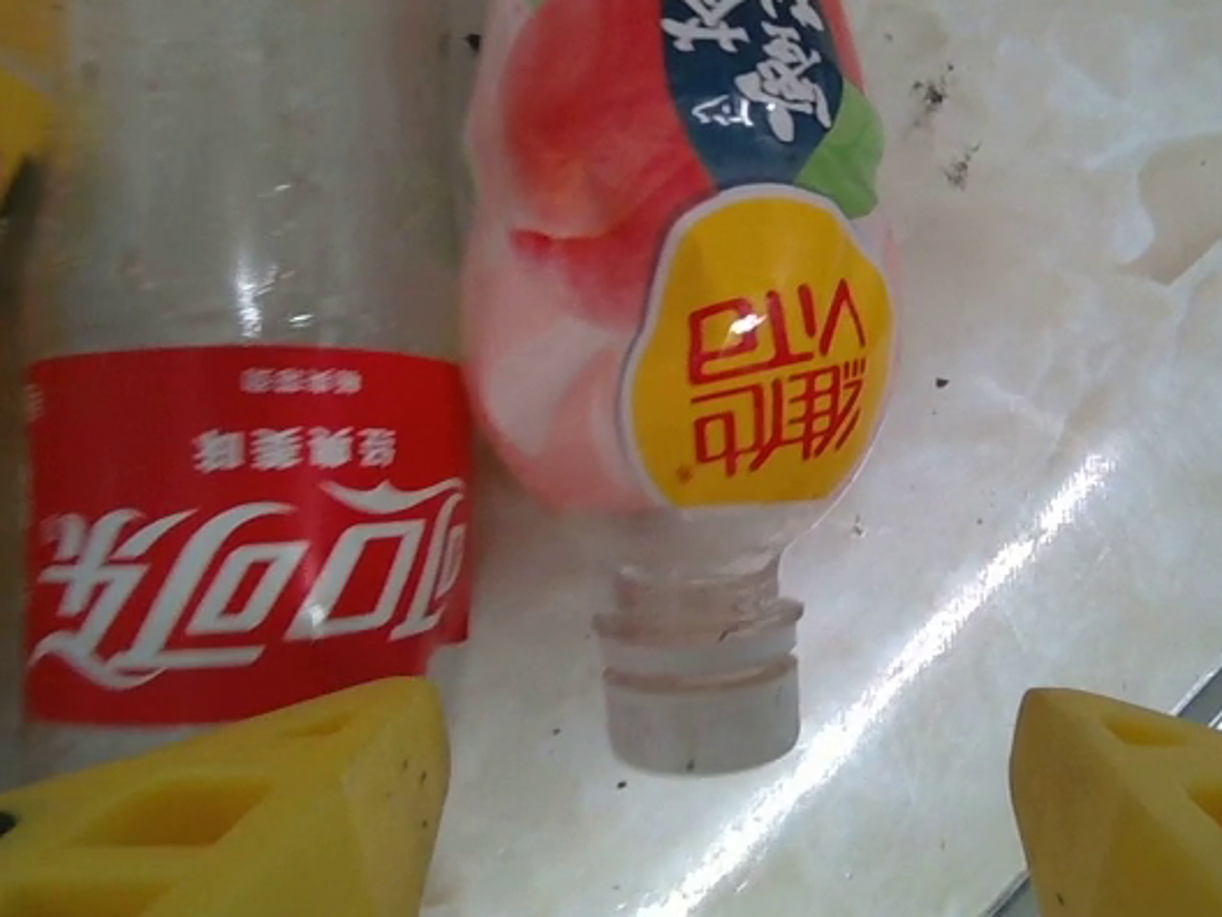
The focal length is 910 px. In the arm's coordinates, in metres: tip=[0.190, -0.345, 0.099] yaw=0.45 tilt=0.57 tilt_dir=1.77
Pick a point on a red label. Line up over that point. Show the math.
Red label: at (253, 510)
Spot straight below the gripper: (691, 665)
Offset right in the image: about -0.055 m
Offset up in the image: about 0.022 m
Image right, in the arm's axes = (cos(yaw), sin(yaw)) = (cos(0.45), sin(0.45)) = (0.900, 0.435)
Image up, in the arm's axes = (-sin(yaw), cos(yaw)) = (-0.435, 0.900)
Move = offset right * image right + offset up * image up = -0.055 * (0.900, 0.435) + 0.022 * (-0.435, 0.900) = (-0.059, -0.004) m
Goal = tip + move = (0.190, -0.345) + (-0.059, -0.004) = (0.131, -0.349) m
Distance to move = sqrt((-0.059)^2 + (-0.004)^2) = 0.059 m
Lined up before moving (within 0.02 m)? 0.059 >= 0.02, so no
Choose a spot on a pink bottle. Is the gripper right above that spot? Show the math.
Pink bottle: at (683, 348)
Spot straight below the gripper: (691, 665)
Offset right in the image: about -0.003 m
Offset up in the image: about 0.042 m
Image right, in the arm's axes = (cos(yaw), sin(yaw)) = (cos(0.45), sin(0.45)) = (0.900, 0.435)
Image up, in the arm's axes = (-sin(yaw), cos(yaw)) = (-0.435, 0.900)
Move = offset right * image right + offset up * image up = -0.003 * (0.900, 0.435) + 0.042 * (-0.435, 0.900) = (-0.021, 0.036) m
Goal = tip + move = (0.190, -0.345) + (-0.021, 0.036) = (0.169, -0.309) m
Distance to move = sqrt((-0.021)^2 + 0.036^2) = 0.042 m
Lined up (within 0.02 m)? 0.042 >= 0.02, so no
